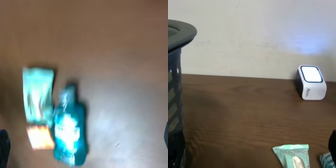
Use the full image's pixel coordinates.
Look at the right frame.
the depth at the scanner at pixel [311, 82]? It's 52.0 centimetres away.
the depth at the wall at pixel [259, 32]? It's 55.4 centimetres away.
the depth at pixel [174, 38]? It's 14.5 centimetres away.
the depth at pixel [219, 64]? It's 61.6 centimetres away.
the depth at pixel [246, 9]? It's 51.4 centimetres away.
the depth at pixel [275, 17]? It's 52.9 centimetres away.
